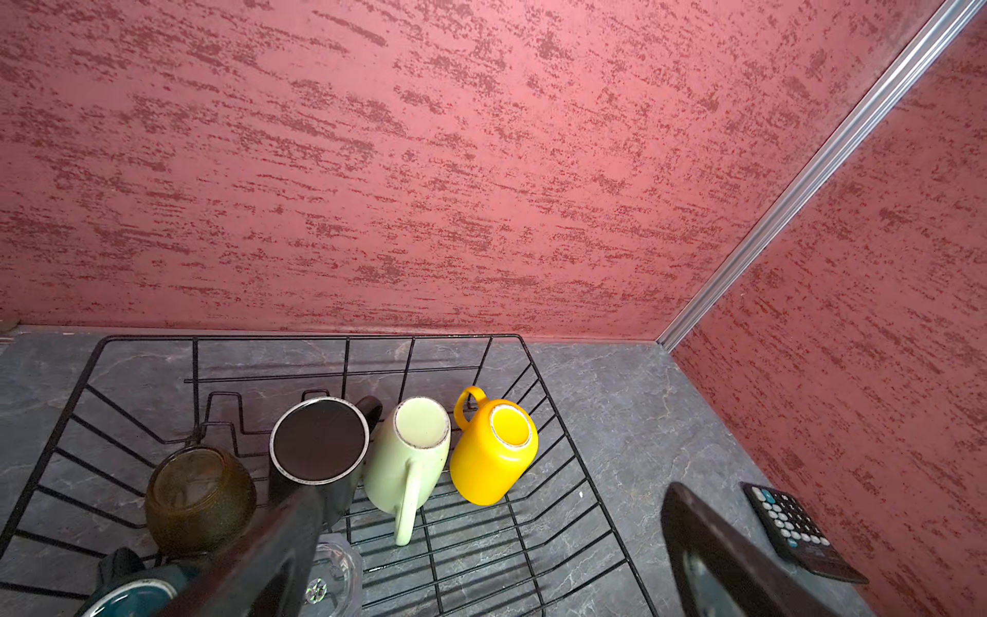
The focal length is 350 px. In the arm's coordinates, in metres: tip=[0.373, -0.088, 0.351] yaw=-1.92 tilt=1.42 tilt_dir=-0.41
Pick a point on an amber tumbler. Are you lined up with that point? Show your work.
Amber tumbler: pixel (201, 497)
Where the gripper would land if it went straight down: below the image
Error right in the image ≈ -0.145 m
Error up in the image ≈ 0.082 m
Image right, in the arm's axes = (cos(yaw), sin(yaw)) = (cos(-1.92), sin(-1.92)) = (-0.342, -0.940)
Image up, in the arm's axes = (-sin(yaw), cos(yaw)) = (0.940, -0.342)
Move = error right × image right + error up × image up = -0.145 × (-0.342, -0.940) + 0.082 × (0.940, -0.342) = (0.127, 0.108) m
New position = tip + move = (0.373, -0.088) + (0.127, 0.108) = (0.500, 0.020) m
Length of the move = √(0.127² + 0.108²) = 0.167 m
Lined up (within 0.02 m)? 0.167 ≥ 0.02, so no
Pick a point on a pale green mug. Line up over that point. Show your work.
Pale green mug: pixel (412, 455)
Where the gripper would land if it went straight down: below the image
Error right in the image ≈ 0.001 m
Error up in the image ≈ 0.137 m
Image right, in the arm's axes = (cos(yaw), sin(yaw)) = (cos(-1.92), sin(-1.92)) = (-0.342, -0.940)
Image up, in the arm's axes = (-sin(yaw), cos(yaw)) = (0.940, -0.342)
Move = error right × image right + error up × image up = 0.001 × (-0.342, -0.940) + 0.137 × (0.940, -0.342) = (0.128, -0.048) m
New position = tip + move = (0.373, -0.088) + (0.128, -0.048) = (0.501, -0.136) m
Length of the move = √(0.128² + (-0.048)²) = 0.137 m
Lined up to begin with (within 0.02 m)? 0.137 ≥ 0.02, so no
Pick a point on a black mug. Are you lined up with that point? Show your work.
Black mug: pixel (319, 440)
Where the gripper would land if it went straight down: below the image
Error right in the image ≈ -0.080 m
Error up in the image ≈ 0.133 m
Image right, in the arm's axes = (cos(yaw), sin(yaw)) = (cos(-1.92), sin(-1.92)) = (-0.342, -0.940)
Image up, in the arm's axes = (-sin(yaw), cos(yaw)) = (0.940, -0.342)
Move = error right × image right + error up × image up = -0.080 × (-0.342, -0.940) + 0.133 × (0.940, -0.342) = (0.152, 0.030) m
New position = tip + move = (0.373, -0.088) + (0.152, 0.030) = (0.525, -0.058) m
Length of the move = √(0.152² + 0.030²) = 0.155 m
Lined up (within 0.02 m)? 0.155 ≥ 0.02, so no
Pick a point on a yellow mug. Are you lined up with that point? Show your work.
Yellow mug: pixel (494, 450)
Where the gripper would land if it went straight down: below the image
Error right in the image ≈ 0.086 m
Error up in the image ≈ 0.164 m
Image right, in the arm's axes = (cos(yaw), sin(yaw)) = (cos(-1.92), sin(-1.92)) = (-0.342, -0.940)
Image up, in the arm's axes = (-sin(yaw), cos(yaw)) = (0.940, -0.342)
Move = error right × image right + error up × image up = 0.086 × (-0.342, -0.940) + 0.164 × (0.940, -0.342) = (0.125, -0.137) m
New position = tip + move = (0.373, -0.088) + (0.125, -0.137) = (0.498, -0.225) m
Length of the move = √(0.125² + (-0.137)²) = 0.185 m
Lined up (within 0.02 m)? 0.185 ≥ 0.02, so no
